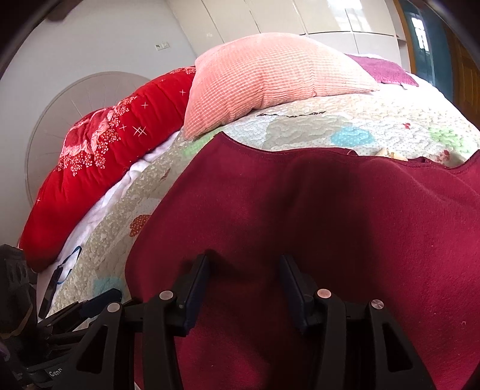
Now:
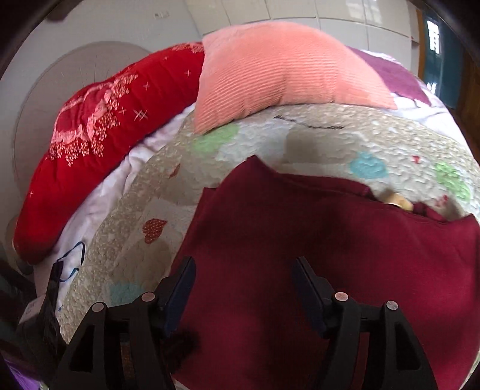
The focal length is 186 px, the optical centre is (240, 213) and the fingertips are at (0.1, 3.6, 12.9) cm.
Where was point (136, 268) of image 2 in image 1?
[117, 261]
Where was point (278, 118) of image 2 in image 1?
[261, 115]
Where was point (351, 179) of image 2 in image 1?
[333, 147]
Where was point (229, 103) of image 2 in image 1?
[213, 106]
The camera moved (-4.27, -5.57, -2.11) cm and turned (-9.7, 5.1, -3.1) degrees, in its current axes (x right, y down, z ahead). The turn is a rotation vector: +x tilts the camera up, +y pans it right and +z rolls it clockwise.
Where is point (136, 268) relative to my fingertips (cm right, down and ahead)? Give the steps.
Same point in image 1: (117, 261)
Lens distortion: large, but it has little effect on this depth
Corrected for the turn = (117, 261) rotated by (9.7, -5.1, 3.1) degrees = (94, 223)
Disparity in y = 223 - 268 = -45 px
Pixels from centre = 223 - 213 = 10 px
Depth = (focal length * move down - pixels from centre * move ahead) / disparity = (186 * (-5.57) - 10 * (-2.11)) / (-45) = (-1036.02 - (-21.1)) / (-45) = -1014.92 / (-45) = 22.6 cm
Right of the camera ≈ -14.9 cm
Down from the camera ≈ 8.0 cm
Offset = (right, down, depth) - fingertips = (-14.9, 8.0, 22.6) - (0.1, 3.6, 12.9) = (-15.0, 4.4, 9.7) cm
Is that point where the fingertips would close? no
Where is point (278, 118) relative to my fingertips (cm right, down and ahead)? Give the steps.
Same point in image 1: (261, 115)
Lens distortion: large, but it has little effect on this depth
Corrected for the turn = (261, 115) rotated by (9.7, -5.1, 3.1) degrees = (252, 72)
Disparity in y = 72 - 118 = -46 px
Pixels from centre = 72 - 213 = -141 px
Depth = (focal length * move down - pixels from centre * move ahead) / disparity = (186 * (-5.57) - (-141) * (-2.11)) / (-46) = (-1036.02 - 297.51) / (-46) = -1333.53 / (-46) = 29.0 cm
Right of the camera ≈ 6.7 cm
Down from the camera ≈ -16.5 cm
Offset = (right, down, depth) - fingertips = (6.7, -16.5, 29.0) - (0.1, 3.6, 12.9) = (6.6, -20.1, 16.1) cm
Is that point where the fingertips would close? no
